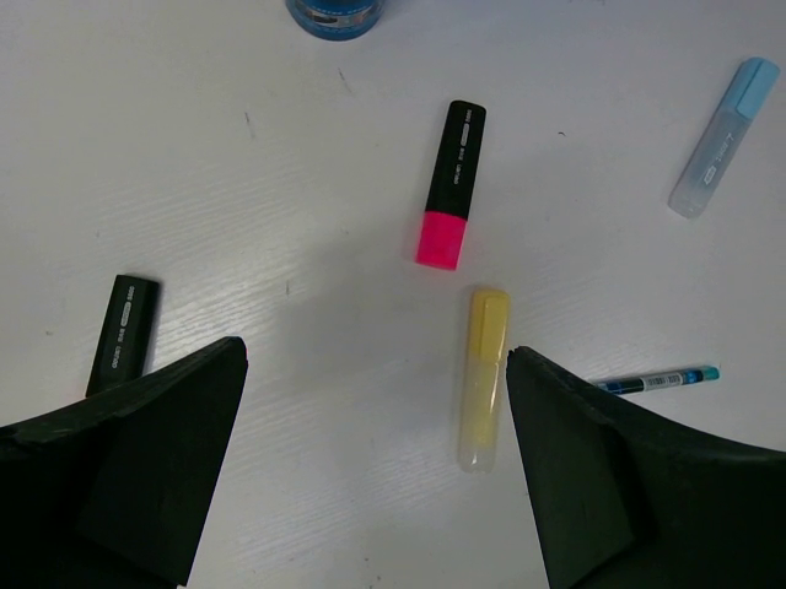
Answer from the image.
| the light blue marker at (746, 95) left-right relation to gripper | Right. |
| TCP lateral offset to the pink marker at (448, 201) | 3.9 cm to the right. |
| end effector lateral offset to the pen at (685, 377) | 20.9 cm to the right. |
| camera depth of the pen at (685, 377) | 33.2 cm. |
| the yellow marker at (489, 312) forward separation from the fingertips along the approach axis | 10.5 cm. |
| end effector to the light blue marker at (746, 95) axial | 23.1 cm. |
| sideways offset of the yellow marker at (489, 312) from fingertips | 6.6 cm to the right. |
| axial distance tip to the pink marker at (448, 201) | 15.2 cm. |
